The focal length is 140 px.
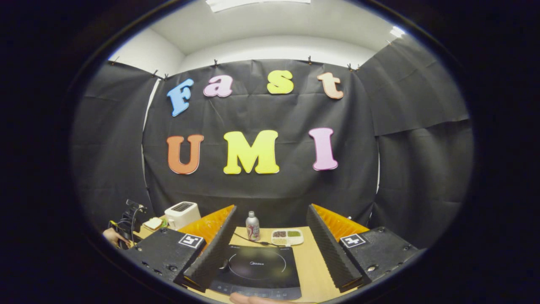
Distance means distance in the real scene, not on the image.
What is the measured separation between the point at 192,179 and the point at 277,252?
769mm

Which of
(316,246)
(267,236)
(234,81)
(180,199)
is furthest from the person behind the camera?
(234,81)

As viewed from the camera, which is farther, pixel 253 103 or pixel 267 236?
pixel 253 103

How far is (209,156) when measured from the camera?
0.874 metres

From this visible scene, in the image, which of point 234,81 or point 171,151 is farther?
point 234,81

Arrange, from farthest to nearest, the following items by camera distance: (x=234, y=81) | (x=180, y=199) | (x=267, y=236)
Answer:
(x=234, y=81) > (x=180, y=199) > (x=267, y=236)

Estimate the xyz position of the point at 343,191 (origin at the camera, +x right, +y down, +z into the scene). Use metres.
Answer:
(0.519, 0.300, 0.848)

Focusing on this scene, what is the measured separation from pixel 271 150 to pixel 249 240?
65.7cm

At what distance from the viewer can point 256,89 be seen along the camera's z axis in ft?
3.101

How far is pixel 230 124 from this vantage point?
912mm

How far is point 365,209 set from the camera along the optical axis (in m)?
0.787

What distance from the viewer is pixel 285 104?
0.948 m

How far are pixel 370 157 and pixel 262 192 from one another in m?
0.862

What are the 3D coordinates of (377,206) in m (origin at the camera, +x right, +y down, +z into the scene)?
(0.821, 0.448, 0.735)

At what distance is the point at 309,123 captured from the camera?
0.935m

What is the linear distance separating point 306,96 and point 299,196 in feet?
2.773

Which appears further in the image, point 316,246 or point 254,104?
point 254,104

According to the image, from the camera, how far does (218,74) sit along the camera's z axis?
0.923 metres

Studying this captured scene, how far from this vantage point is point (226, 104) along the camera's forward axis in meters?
0.915

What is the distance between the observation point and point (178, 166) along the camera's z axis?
32.80 inches

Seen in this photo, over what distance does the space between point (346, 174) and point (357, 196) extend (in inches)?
8.84

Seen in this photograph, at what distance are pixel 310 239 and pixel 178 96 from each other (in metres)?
1.490

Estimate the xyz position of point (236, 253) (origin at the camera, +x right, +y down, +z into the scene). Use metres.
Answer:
(-0.139, 0.452, 0.395)
